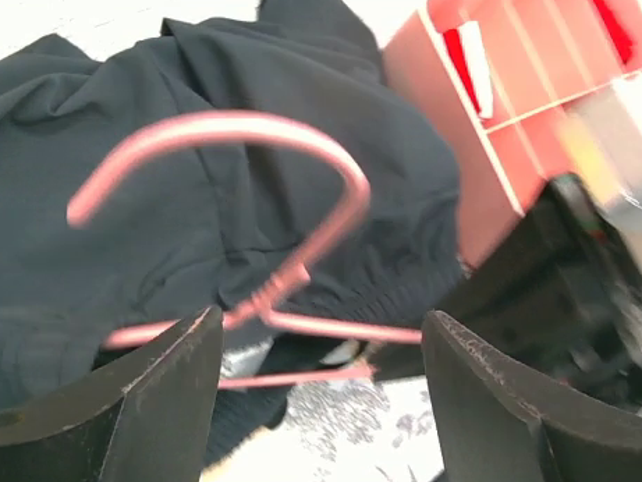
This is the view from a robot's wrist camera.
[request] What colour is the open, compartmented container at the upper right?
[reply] Pink
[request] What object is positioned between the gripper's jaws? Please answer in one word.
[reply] Hanger
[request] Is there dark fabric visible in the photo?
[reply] Yes, dark fabric is visible in the photo.
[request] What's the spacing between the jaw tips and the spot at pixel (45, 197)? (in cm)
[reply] about 21.8 centimeters
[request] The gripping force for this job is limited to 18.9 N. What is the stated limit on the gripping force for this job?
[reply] 18.9 N
